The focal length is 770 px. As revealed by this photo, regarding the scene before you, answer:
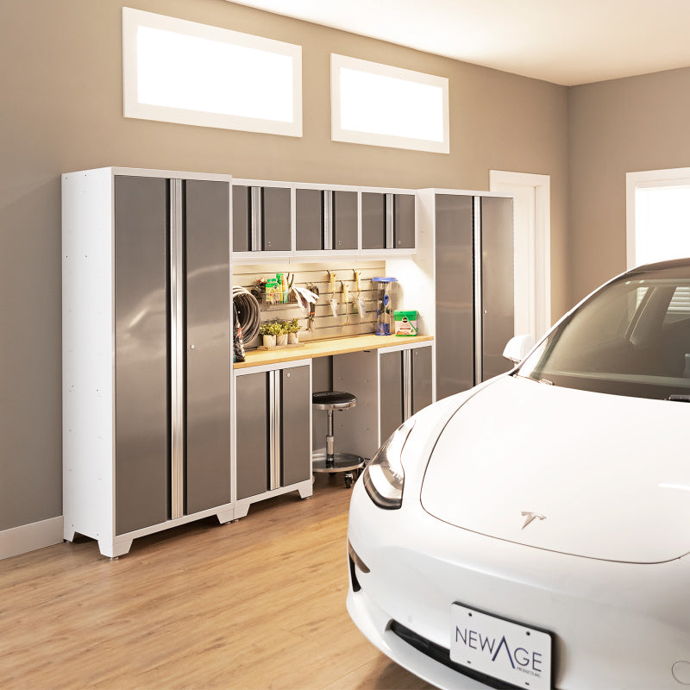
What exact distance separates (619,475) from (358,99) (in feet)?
12.9

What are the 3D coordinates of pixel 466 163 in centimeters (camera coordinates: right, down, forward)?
(94, -140, 596)

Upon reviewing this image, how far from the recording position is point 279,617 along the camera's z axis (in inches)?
110

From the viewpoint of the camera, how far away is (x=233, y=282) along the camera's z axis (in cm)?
449

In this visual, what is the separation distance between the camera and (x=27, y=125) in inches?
138

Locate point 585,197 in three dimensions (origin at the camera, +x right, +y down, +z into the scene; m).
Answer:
(2.17, -1.34, 6.98)

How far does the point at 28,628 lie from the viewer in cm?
276

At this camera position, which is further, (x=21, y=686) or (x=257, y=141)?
(x=257, y=141)

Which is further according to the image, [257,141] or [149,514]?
[257,141]

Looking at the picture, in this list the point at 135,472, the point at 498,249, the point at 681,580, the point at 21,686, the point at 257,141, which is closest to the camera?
the point at 681,580

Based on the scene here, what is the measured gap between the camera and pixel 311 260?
4.45 m

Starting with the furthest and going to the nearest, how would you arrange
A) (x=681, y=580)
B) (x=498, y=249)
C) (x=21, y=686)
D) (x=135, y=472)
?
(x=498, y=249) → (x=135, y=472) → (x=21, y=686) → (x=681, y=580)

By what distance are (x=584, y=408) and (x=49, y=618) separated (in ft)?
6.74

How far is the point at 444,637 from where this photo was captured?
5.86ft

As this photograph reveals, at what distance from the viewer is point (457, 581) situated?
5.75 ft

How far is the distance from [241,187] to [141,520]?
1738 millimetres

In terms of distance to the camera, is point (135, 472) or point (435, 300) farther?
point (435, 300)

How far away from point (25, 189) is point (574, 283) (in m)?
5.06

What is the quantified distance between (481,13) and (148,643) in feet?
12.8

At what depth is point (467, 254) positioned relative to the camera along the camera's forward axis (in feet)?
17.0

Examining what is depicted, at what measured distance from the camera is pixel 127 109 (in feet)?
12.8

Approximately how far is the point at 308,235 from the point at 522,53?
249 cm

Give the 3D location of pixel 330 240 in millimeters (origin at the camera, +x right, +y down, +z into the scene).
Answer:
(-84, -617, 4543)
